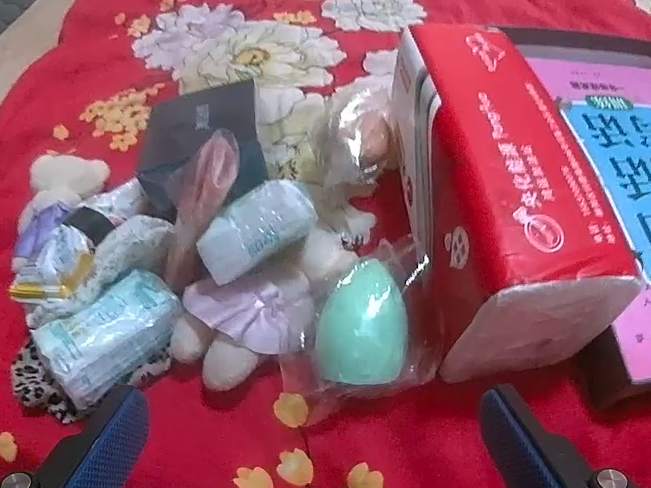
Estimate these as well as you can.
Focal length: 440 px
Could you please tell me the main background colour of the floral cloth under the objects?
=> Red
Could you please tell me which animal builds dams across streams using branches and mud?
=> Beavers build dams using branches and mud.
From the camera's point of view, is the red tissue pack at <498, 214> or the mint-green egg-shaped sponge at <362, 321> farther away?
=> The mint-green egg-shaped sponge is further.
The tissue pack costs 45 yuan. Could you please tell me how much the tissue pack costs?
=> 45 yuan
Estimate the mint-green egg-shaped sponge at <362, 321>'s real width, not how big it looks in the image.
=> Looks like 40 mm.
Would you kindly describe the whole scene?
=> Assorted items are gathered on a floral cloth, including soft toy bears, small plastic-wrapped packs, a dark box and a large tissue pack. An egg-shaped item in clear wrapping sits near the front, and part of a colourful box with printed characters is visible on the right.
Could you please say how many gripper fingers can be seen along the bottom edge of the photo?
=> There are two gripper fingers visible.
